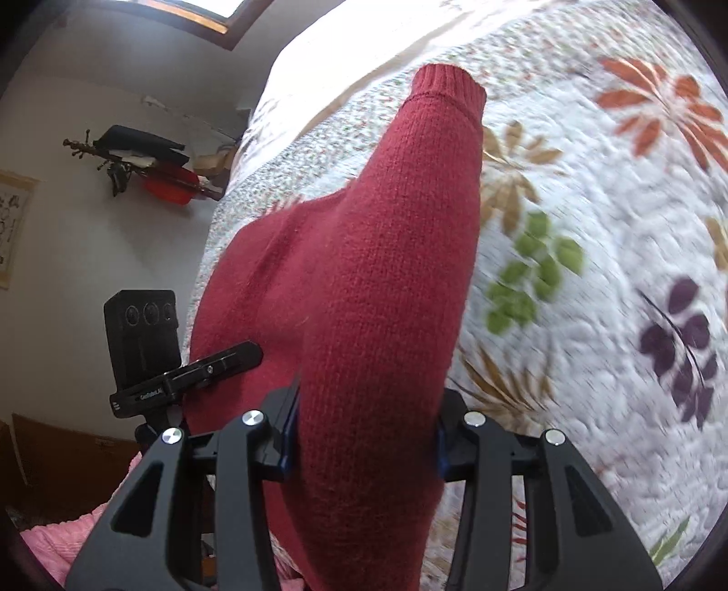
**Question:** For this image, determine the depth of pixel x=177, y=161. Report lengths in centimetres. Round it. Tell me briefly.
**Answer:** In this image, the depth of pixel x=177, y=161 is roughly 152 cm.

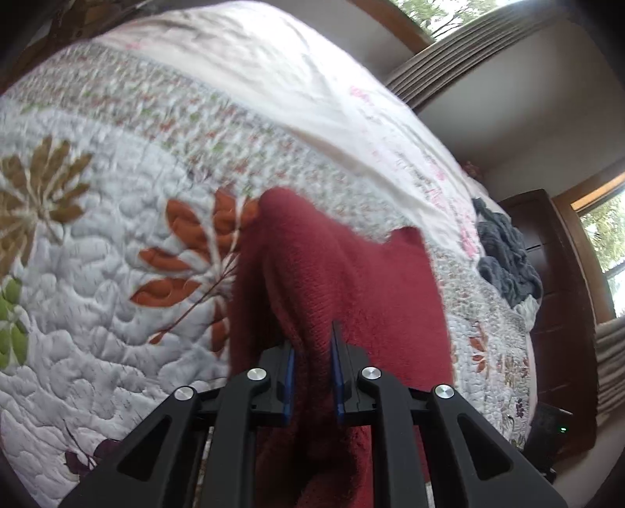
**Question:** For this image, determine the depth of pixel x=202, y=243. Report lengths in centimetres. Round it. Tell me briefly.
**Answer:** In this image, the depth of pixel x=202, y=243 is roughly 17 cm.

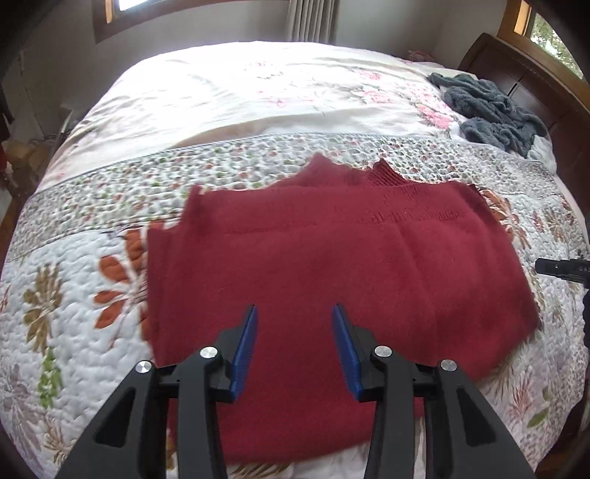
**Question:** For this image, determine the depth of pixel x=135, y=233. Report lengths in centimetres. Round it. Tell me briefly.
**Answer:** In this image, the depth of pixel x=135, y=233 is roughly 23 cm.

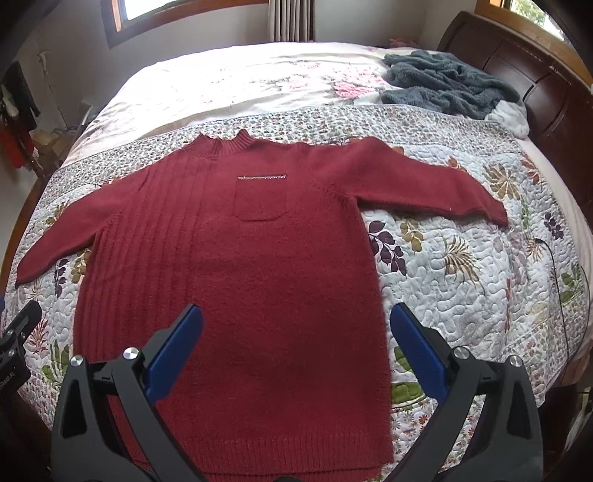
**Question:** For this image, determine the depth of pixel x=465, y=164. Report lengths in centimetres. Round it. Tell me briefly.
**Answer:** In this image, the depth of pixel x=465, y=164 is roughly 42 cm.

